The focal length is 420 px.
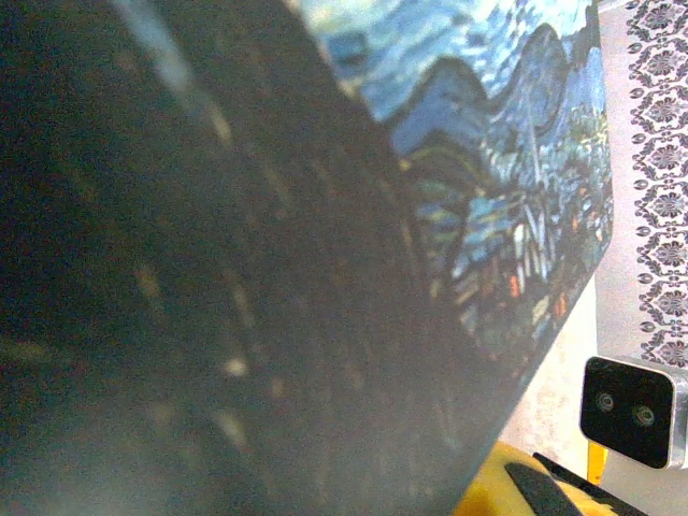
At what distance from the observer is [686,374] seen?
0.603 feet

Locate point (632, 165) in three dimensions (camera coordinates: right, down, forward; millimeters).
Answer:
(380, -124, 537)

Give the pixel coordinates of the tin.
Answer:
(505, 161)

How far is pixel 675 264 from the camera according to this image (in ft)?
1.650

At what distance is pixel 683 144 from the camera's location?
506 mm

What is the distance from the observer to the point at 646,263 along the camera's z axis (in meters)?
0.521

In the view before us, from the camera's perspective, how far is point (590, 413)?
0.205 metres

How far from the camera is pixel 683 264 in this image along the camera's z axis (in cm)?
49.9

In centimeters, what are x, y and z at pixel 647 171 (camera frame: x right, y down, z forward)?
(39.1, -11.3, 52.6)

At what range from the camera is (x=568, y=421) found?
37.2 cm

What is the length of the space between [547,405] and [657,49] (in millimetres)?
494

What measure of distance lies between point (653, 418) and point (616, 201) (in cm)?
45.3

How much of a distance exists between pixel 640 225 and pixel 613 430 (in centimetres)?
43.6

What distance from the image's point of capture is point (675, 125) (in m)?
0.512

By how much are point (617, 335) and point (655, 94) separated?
1.014 feet
